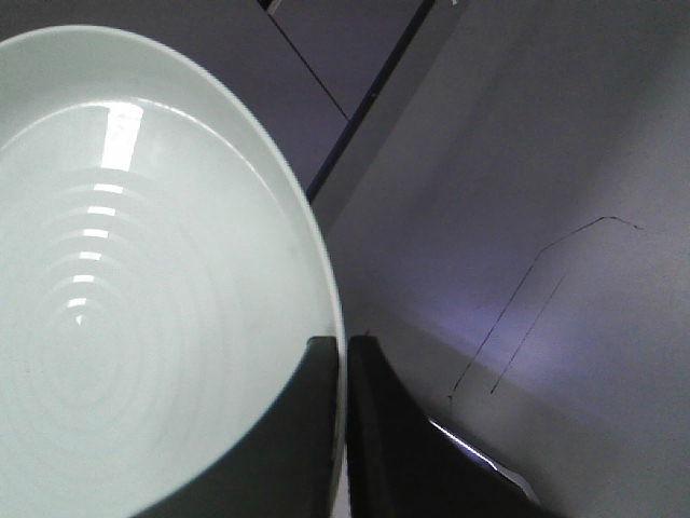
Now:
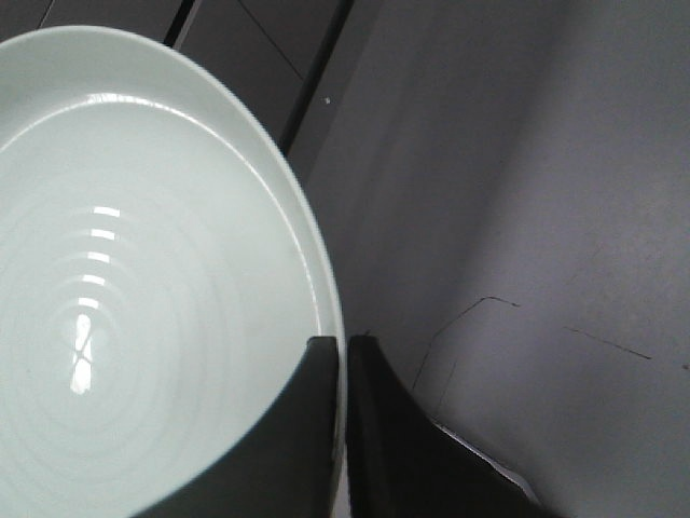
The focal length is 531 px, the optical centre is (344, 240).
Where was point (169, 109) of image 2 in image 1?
moved
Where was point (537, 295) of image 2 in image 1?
[665, 223]
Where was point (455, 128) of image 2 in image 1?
[594, 47]
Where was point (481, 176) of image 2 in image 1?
[619, 97]
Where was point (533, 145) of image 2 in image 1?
[679, 71]
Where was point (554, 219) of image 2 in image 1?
out of view
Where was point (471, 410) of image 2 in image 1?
[577, 329]
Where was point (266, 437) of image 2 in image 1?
on the gripper
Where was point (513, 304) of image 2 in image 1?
[637, 231]
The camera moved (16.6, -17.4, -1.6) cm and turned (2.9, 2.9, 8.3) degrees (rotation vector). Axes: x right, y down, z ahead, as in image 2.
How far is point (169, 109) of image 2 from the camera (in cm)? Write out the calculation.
Match in image 1: it moved, so can't triangulate
Estimated depth ≈ 16.8 cm
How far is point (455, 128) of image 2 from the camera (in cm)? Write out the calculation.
Match in image 1: (594, 47)
Lens distortion: small
Corrected for the turn = (594, 47) rotated by (-2.9, -2.9, -8.3) degrees = (531, 50)
Disparity in y = 50 - 128 = -78 px
Pixels from centre = 50 - 240 = -190 px
Depth = (focal length × move down - pixels from centre × move ahead) / disparity = (531 × (-17.4) - (-190) × (-1.6)) / (-78) = (-9239.4 - 304) / (-78) = -9543.4 / (-78) = 122.4 cm
